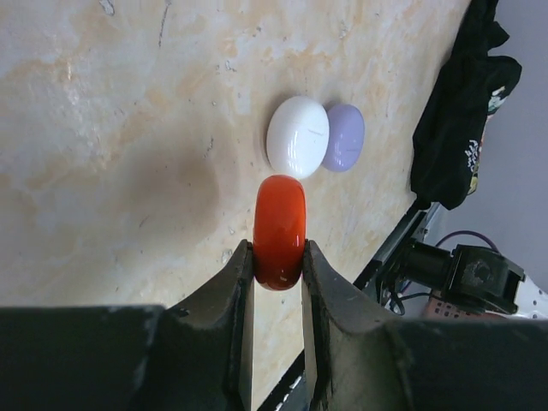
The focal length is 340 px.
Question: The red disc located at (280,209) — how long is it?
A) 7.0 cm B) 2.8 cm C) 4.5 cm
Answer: C)

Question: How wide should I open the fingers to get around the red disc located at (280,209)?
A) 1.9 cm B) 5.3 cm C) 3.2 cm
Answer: A)

